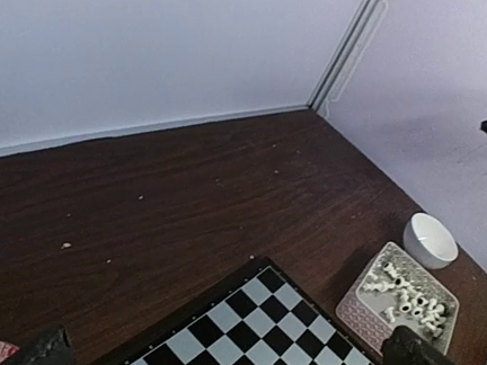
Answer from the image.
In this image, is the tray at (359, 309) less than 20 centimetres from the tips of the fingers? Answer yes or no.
No
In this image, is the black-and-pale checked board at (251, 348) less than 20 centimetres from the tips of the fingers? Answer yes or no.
No
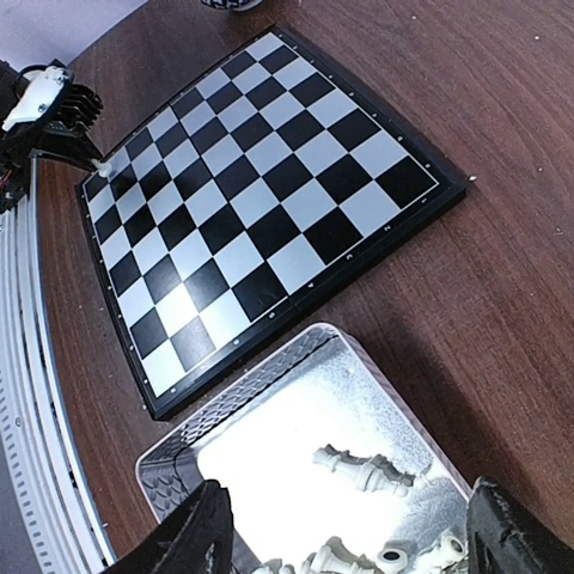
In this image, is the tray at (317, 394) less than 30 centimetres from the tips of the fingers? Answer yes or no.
Yes
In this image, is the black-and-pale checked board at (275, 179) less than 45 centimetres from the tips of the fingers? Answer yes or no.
Yes
